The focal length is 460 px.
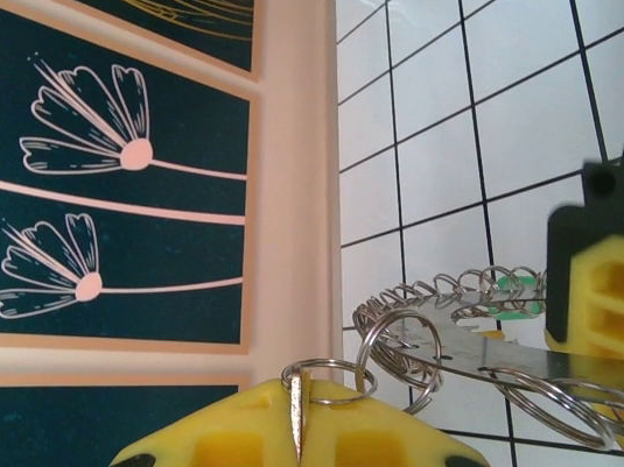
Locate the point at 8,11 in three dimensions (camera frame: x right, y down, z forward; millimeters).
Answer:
(-299, -220, 440)

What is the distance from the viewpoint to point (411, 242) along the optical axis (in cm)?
48.3

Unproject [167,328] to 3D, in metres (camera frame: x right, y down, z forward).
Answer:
(-0.148, 0.098, 0.465)

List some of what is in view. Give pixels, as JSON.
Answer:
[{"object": "green tag", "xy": [518, 310]}, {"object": "flat grey keyring", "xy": [506, 359]}]

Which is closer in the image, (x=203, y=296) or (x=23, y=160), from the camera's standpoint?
(x=23, y=160)

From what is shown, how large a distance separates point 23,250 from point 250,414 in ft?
1.34

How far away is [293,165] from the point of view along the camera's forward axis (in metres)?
0.61

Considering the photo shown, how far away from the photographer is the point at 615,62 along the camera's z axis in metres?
0.35

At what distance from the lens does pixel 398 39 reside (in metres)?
0.55

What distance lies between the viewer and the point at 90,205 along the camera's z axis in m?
0.45

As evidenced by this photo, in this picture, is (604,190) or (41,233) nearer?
(604,190)

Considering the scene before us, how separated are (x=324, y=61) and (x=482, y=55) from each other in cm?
28.1

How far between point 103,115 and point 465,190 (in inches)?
14.76

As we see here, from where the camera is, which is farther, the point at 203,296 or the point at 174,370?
the point at 203,296

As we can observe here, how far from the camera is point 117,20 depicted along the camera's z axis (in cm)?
50.9

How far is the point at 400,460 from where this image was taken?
0.227ft

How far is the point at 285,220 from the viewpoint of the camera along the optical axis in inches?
23.04
